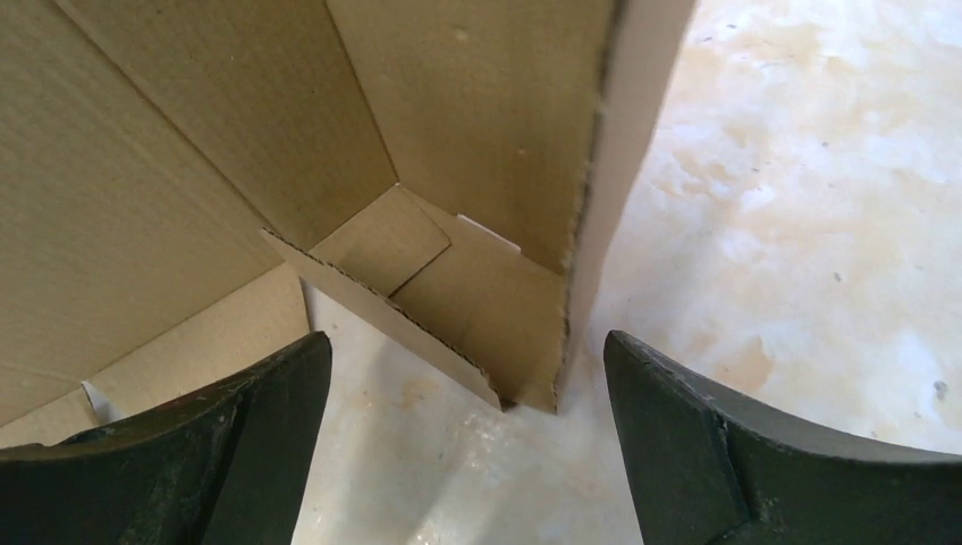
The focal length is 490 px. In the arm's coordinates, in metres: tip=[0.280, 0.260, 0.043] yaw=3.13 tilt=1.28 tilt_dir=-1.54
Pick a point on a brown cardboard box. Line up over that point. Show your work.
Brown cardboard box: at (365, 125)
Spot straight below the gripper: (480, 364)
Offset right in the picture ≈ -0.034 m
Offset up in the picture ≈ 0.074 m
Picture right, in the arm's axes = (cos(yaw), sin(yaw)) = (cos(3.13), sin(3.13)) = (-1.000, 0.012)
Picture up, in the arm's axes = (-sin(yaw), cos(yaw)) = (-0.012, -1.000)
Move = offset right × picture right + offset up × picture up = -0.034 × (-1.000, 0.012) + 0.074 × (-0.012, -1.000) = (0.033, -0.074) m
Target = tip + move = (0.280, 0.260) + (0.033, -0.074) = (0.313, 0.186) m
Distance to move = √(0.033² + (-0.074)²) = 0.081 m
Lined up before the move (within 0.02 m)? 0.081 ≥ 0.02, so no
